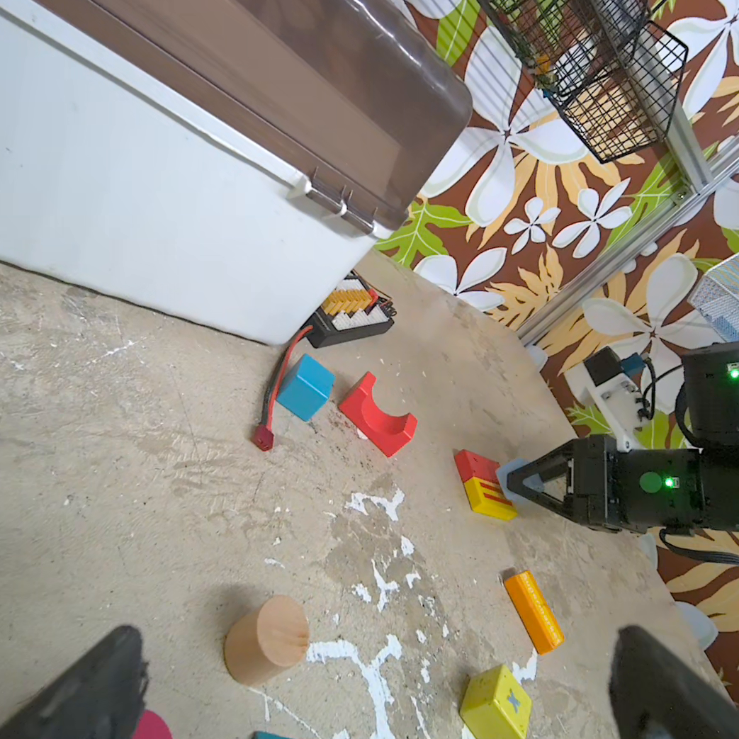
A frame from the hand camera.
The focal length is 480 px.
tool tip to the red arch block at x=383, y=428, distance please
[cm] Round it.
31 cm.
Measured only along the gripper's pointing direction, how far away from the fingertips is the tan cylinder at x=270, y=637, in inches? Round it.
Something like 3 in.
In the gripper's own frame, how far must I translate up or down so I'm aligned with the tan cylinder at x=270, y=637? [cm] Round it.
It's 10 cm down in the gripper's frame.
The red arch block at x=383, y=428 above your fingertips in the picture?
Yes.
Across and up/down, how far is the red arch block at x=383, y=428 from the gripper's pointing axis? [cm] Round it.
Shift 1 cm right and 12 cm down.
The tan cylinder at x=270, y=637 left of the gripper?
yes
